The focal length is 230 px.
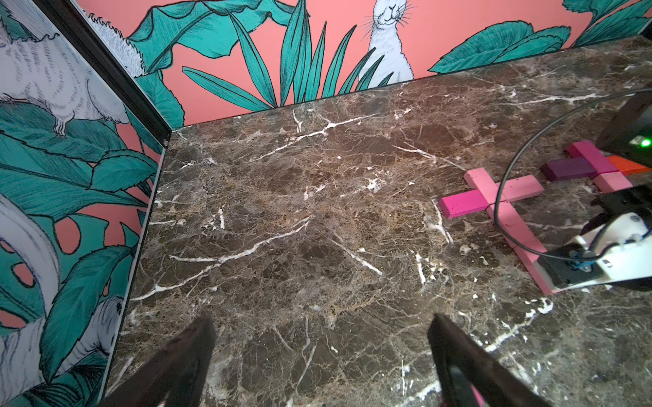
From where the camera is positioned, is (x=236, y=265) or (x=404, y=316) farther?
(x=236, y=265)

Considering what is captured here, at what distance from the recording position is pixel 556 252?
9.07 inches

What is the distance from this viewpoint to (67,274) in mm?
303

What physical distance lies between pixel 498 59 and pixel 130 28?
792mm

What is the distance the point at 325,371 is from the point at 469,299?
0.20 meters

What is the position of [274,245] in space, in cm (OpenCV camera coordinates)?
(-7.1, 7.0, 35.4)

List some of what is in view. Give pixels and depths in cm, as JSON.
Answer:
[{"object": "letter", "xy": [493, 197], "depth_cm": 34.3}]

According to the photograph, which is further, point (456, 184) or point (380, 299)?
point (456, 184)

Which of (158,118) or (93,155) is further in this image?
(158,118)

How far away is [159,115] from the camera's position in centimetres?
51.7

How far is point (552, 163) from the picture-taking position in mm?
364

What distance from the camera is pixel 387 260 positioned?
326 mm

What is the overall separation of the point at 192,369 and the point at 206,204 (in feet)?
1.19

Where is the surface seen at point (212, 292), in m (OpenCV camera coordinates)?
(-0.154, 0.128, 0.327)

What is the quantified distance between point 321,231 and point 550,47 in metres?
0.72

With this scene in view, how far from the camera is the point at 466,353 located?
0.07 meters

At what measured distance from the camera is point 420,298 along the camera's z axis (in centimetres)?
29.7

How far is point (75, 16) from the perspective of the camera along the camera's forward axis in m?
0.37
